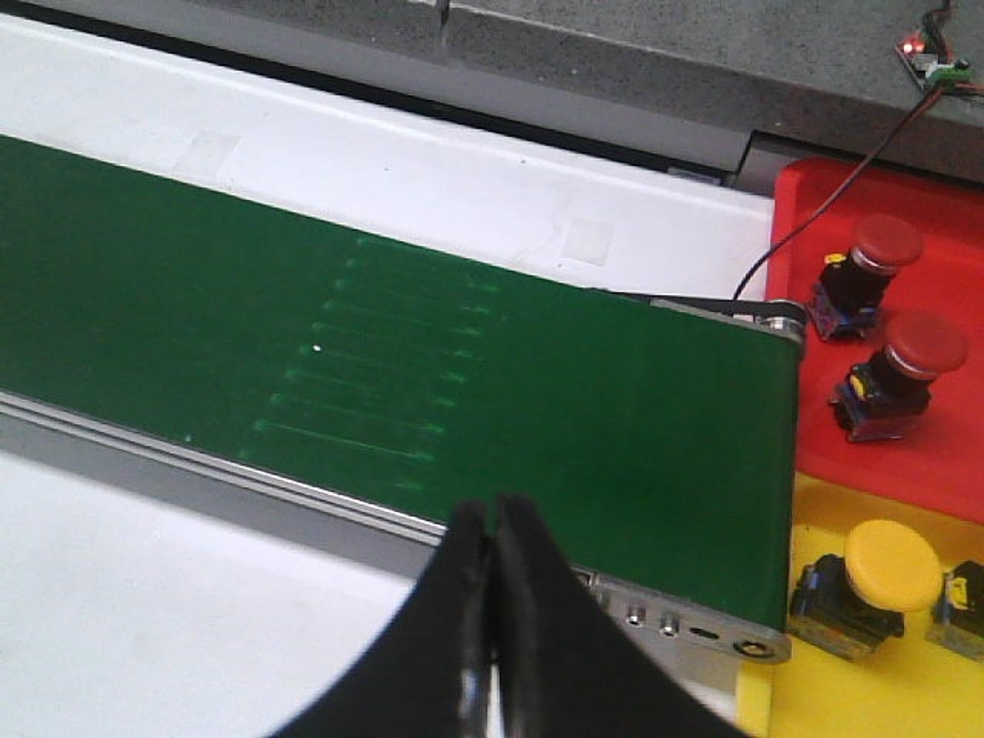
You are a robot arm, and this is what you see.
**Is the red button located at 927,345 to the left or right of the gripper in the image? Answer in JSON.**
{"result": "right"}

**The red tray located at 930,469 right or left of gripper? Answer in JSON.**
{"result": "right"}

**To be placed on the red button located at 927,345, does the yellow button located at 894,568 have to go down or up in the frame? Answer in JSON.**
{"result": "up"}

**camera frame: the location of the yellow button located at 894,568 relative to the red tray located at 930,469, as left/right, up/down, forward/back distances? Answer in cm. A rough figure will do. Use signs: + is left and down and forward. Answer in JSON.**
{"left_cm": 8, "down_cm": 2, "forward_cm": -11}

